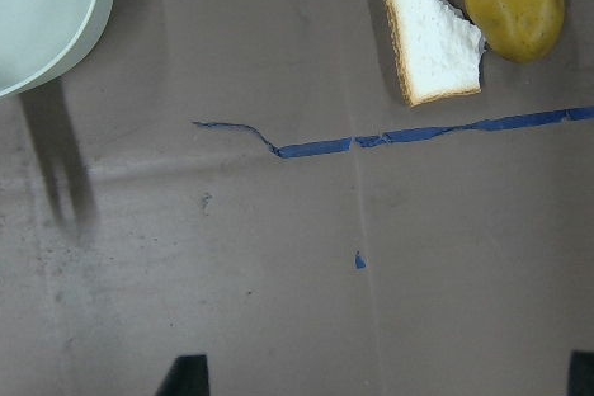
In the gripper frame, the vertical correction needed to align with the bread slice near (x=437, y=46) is 10.8 cm up.
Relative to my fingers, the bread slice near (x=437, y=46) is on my right.
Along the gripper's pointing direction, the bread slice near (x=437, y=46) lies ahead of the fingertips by 30.6 cm.
